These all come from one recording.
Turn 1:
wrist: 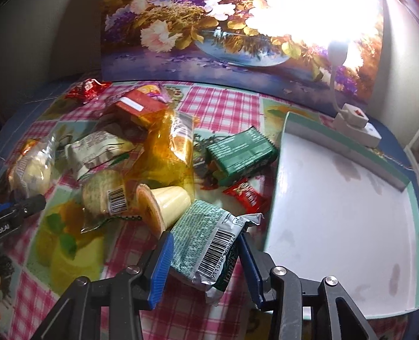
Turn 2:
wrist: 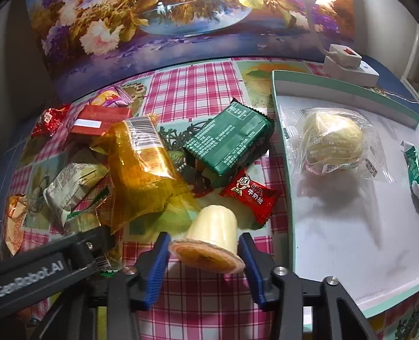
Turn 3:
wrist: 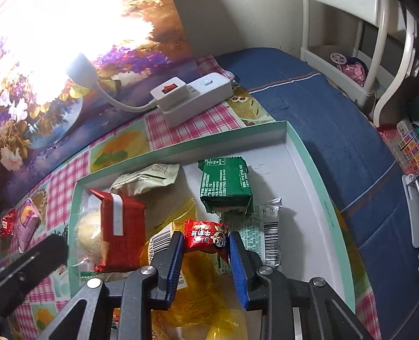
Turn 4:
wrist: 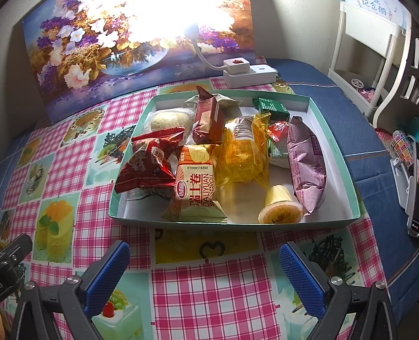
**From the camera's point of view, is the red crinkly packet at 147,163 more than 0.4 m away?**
nope

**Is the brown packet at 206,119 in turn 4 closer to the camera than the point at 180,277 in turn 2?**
nope

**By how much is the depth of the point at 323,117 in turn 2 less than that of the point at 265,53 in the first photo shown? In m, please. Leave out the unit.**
0.146

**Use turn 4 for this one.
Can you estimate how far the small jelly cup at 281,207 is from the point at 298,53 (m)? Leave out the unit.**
0.555

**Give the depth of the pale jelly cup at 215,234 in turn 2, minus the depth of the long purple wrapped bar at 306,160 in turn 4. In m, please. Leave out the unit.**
-0.065

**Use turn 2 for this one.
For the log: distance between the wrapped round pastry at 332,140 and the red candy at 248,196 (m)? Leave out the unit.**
0.075

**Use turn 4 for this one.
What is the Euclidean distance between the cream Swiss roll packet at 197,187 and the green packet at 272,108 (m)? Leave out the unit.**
0.162

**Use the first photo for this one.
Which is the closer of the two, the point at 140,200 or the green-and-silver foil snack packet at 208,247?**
green-and-silver foil snack packet at 208,247

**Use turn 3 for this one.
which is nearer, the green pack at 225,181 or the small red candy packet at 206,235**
small red candy packet

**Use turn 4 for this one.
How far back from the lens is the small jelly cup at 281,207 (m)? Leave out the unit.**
0.159

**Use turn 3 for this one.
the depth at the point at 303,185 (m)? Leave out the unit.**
0.182

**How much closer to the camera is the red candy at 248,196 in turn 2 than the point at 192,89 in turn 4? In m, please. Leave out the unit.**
0.237

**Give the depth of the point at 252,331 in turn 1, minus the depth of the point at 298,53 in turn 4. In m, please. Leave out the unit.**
-0.347

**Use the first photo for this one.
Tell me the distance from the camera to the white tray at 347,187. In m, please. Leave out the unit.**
0.188

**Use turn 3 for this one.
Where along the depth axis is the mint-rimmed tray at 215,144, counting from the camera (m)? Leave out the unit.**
0.208

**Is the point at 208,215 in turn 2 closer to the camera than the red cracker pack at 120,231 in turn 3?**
yep

